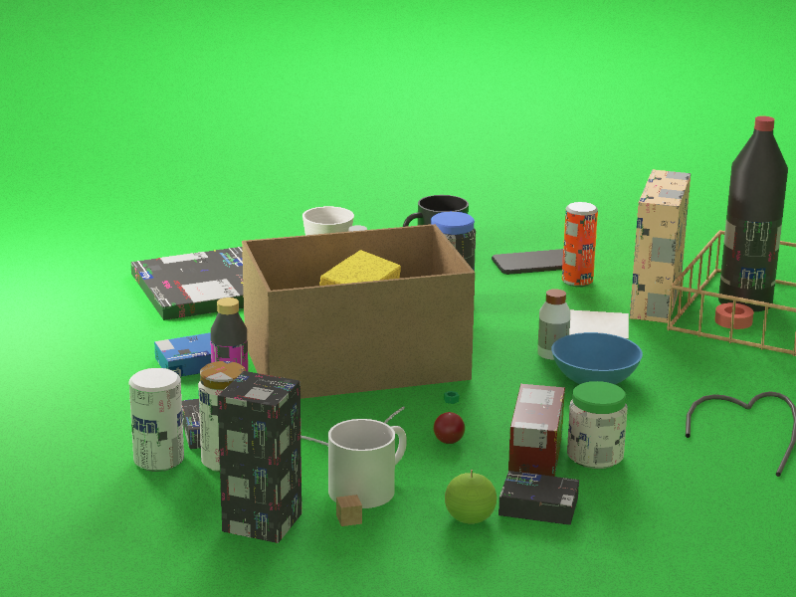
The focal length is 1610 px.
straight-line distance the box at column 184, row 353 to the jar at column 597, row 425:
0.64 m
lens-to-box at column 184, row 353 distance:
2.37 m
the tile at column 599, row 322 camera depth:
2.55 m
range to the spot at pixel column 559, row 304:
2.41 m
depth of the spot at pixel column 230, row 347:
2.27 m
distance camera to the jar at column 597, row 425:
2.10 m
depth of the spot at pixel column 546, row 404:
2.13 m
